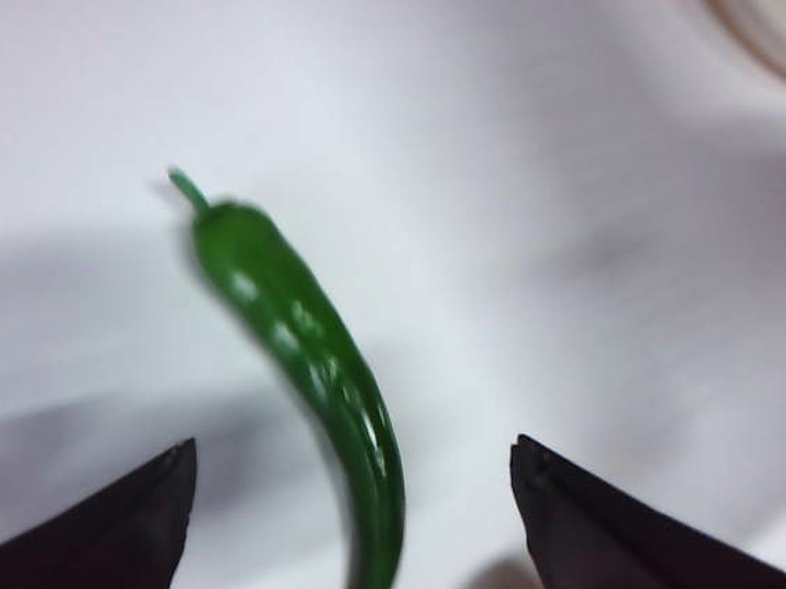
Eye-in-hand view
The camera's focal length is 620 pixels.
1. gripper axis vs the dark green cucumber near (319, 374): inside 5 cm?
Yes
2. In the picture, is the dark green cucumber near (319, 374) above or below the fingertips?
Above
